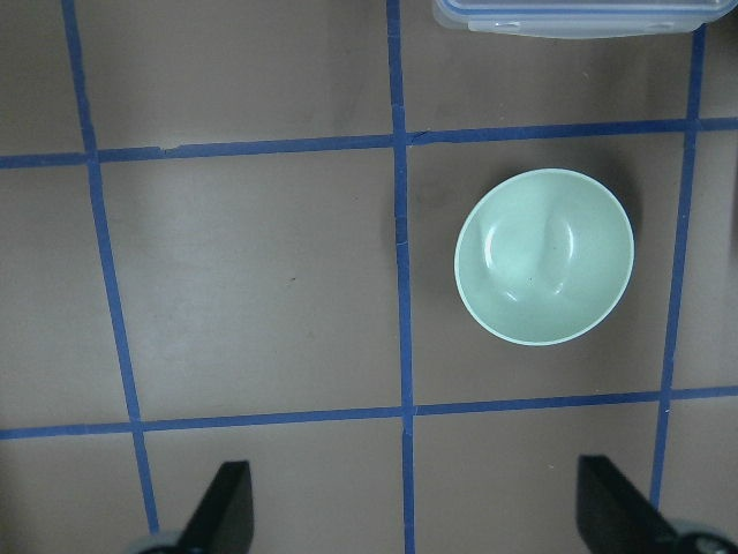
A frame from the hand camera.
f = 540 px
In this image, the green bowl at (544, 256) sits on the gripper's right.
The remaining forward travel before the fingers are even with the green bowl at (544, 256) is 0.297 meters.
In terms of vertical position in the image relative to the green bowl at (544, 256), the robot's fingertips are further down.
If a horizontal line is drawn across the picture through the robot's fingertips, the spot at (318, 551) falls below it.
